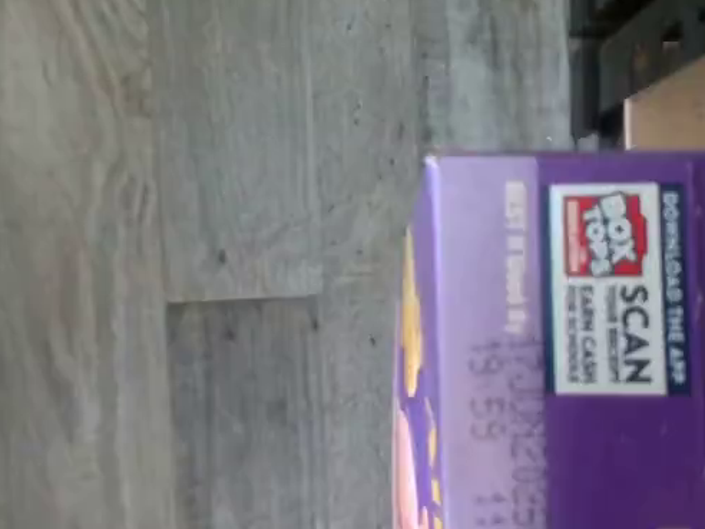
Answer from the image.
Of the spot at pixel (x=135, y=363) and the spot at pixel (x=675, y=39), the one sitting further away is the spot at pixel (x=135, y=363).
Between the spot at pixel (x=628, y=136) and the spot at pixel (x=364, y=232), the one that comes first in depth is the spot at pixel (x=628, y=136).
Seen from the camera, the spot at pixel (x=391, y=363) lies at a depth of 18.6 inches.
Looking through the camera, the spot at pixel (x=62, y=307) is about 18.3 inches away.
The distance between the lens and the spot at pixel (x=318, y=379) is 18.5 inches.
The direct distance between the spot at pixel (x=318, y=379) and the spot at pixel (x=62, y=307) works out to 5.6 inches.
